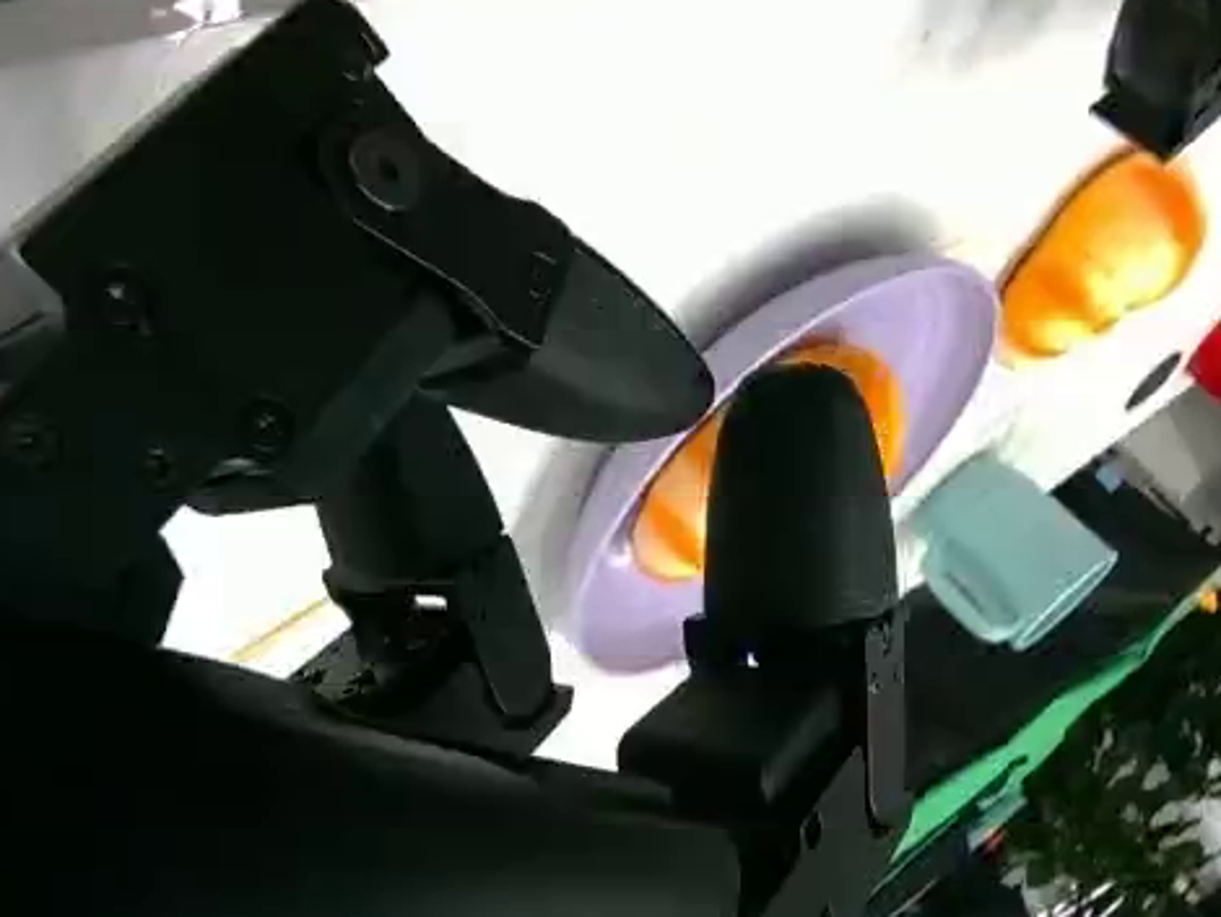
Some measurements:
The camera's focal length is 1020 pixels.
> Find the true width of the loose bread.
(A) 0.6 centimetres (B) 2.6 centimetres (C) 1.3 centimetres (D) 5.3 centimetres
D
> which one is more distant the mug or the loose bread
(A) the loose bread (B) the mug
B
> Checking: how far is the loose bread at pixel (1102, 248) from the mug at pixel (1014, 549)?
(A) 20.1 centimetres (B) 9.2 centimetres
A
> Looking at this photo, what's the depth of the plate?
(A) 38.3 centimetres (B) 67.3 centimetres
A
